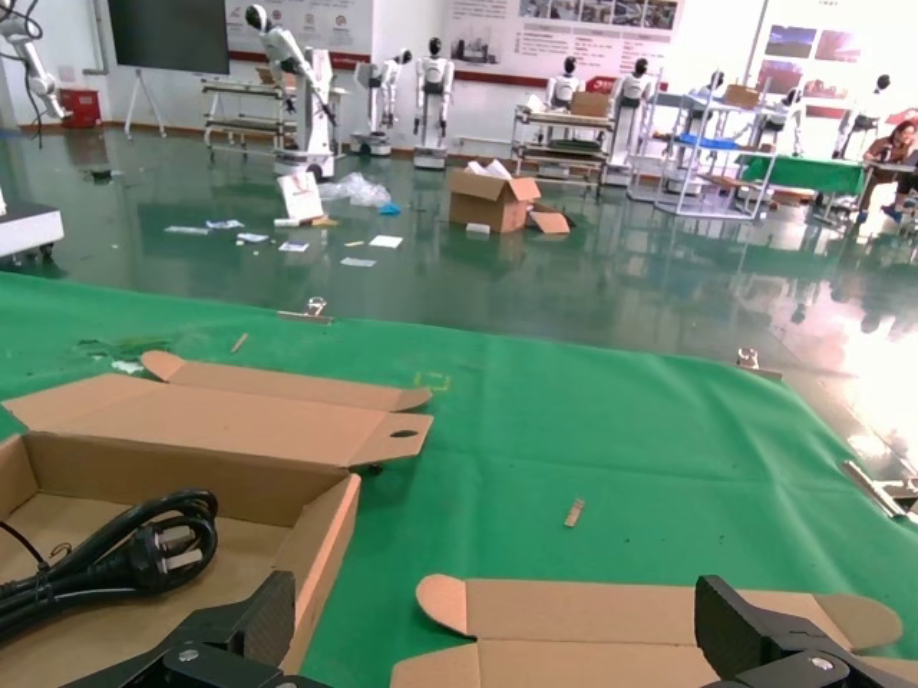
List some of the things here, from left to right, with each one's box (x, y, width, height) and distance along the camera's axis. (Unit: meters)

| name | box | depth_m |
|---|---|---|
| open cardboard box | [0, 353, 432, 335] | 0.407 |
| black power cable | [0, 490, 218, 154] | 0.326 |
| white humanoid robot | [0, 0, 67, 262] | 2.540 |
| red box | [60, 89, 42, 40] | 5.554 |
| black display screen | [109, 0, 121, 75] | 5.417 |
| white humanoid robot | [245, 4, 91, 177] | 4.848 |
| clear plastic bag | [318, 172, 74, 36] | 4.830 |
| white humanoid robot | [351, 49, 62, 107] | 5.692 |
| open cardboard box | [390, 575, 528, 113] | 0.338 |
| white humanoid robot | [413, 37, 42, 132] | 5.544 |
| large cardboard box | [448, 171, 93, 61] | 4.075 |
| white metal cart | [511, 106, 103, 89] | 5.603 |
| white humanoid robot | [538, 57, 47, 86] | 5.522 |
| large cardboard box | [571, 92, 40, 26] | 5.467 |
| white humanoid robot | [607, 59, 46, 127] | 5.307 |
| white metal cart | [654, 90, 123, 131] | 5.382 |
| large cardboard box | [723, 85, 37, 24] | 4.999 |
| white humanoid robot | [832, 75, 59, 84] | 4.954 |

